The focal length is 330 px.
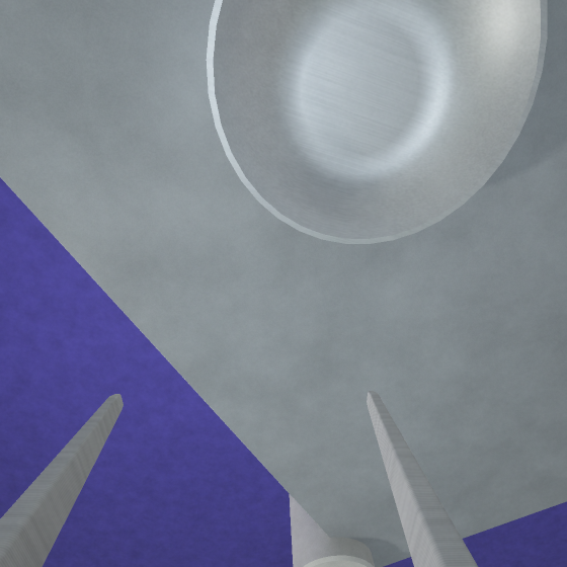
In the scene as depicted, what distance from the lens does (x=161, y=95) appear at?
182 millimetres

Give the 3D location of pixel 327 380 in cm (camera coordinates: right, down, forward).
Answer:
(3.6, 7.9, 26.7)

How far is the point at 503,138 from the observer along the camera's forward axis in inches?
6.63

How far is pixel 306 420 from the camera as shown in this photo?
284 millimetres

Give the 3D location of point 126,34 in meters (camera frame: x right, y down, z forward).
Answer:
(-0.082, -0.129, 0.170)

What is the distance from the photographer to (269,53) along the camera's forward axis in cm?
16.8

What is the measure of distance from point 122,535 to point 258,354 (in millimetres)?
2068

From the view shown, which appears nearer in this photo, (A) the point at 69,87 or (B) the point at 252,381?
(A) the point at 69,87

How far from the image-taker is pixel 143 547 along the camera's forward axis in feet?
5.72

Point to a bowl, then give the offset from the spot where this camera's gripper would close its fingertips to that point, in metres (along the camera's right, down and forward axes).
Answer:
(371, 105), offset (0.061, -0.134, 0.086)

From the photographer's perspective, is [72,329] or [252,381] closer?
[252,381]

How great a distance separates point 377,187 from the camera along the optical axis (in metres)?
0.20

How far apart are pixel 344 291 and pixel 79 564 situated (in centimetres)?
245.7

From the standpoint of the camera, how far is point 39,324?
1.18m

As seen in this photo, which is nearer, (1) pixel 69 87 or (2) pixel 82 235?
(1) pixel 69 87

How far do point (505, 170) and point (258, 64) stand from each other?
16.1 centimetres

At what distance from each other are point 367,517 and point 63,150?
0.42 metres

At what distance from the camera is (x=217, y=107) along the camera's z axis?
0.15 m
